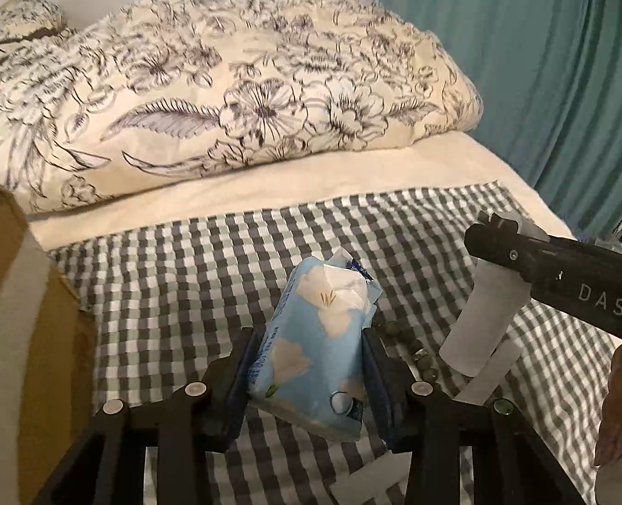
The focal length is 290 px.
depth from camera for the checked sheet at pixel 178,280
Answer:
0.225 m
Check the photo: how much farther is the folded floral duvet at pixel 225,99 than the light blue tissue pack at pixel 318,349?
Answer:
0.175 m
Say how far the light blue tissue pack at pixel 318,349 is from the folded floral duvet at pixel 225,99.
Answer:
0.290 m
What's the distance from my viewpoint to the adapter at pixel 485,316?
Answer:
0.138 m
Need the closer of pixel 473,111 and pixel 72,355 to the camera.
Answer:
pixel 72,355
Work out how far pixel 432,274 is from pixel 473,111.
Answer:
0.446 m
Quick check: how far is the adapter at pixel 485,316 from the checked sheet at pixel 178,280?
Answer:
0.229 m
